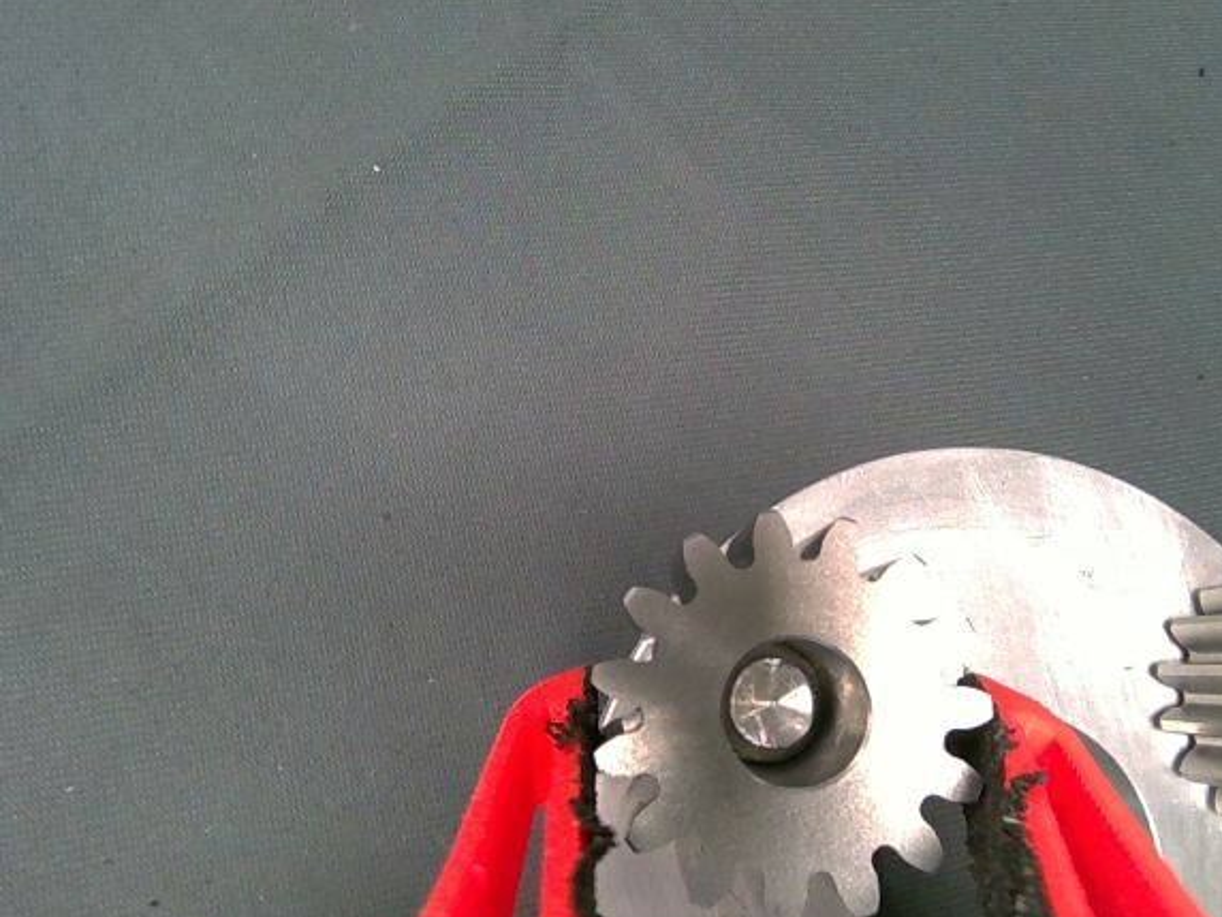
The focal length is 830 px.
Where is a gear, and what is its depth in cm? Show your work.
Position in the image: (791, 693)
Edges: (696, 538), (875, 907)
Apparent span = sqrt((875 - 696)^2 + (907 - 538)^2) = 410 px
Real span: about 4.1 cm
Depth = focal length * real span / apparent span = 830 * 4.1 / 410 = 8.3 cm
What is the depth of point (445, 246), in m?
0.136
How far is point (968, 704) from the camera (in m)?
0.086
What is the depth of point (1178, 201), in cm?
16.5
